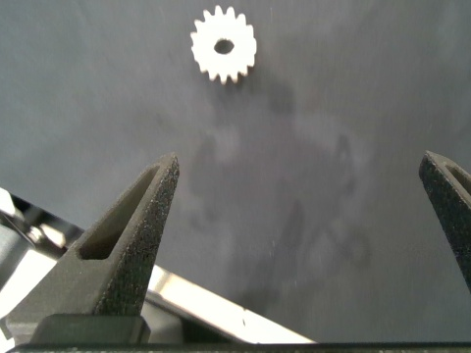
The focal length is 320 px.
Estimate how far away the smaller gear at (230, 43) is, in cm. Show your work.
Physical size ≈ 4.2 cm
Edge pixels: (191, 47), (255, 42)
Size in pixels = √((255 - 191)² + (47 - 42)²) = 64 px
Depth = focal length · physical size / size in pixels = 320 · 4.2 / 64 = 21.0 cm
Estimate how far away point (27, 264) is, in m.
0.31
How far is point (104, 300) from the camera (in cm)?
6.7
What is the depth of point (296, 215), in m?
0.27
